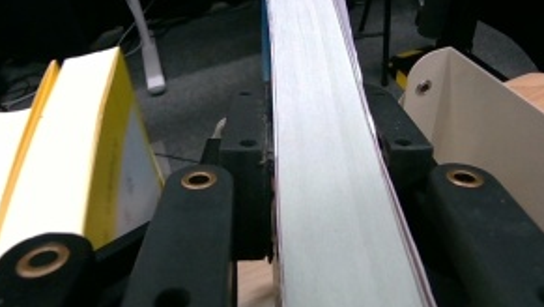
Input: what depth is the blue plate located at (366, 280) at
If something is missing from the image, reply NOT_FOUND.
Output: NOT_FOUND
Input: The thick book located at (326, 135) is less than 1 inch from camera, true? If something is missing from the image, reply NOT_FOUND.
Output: nope
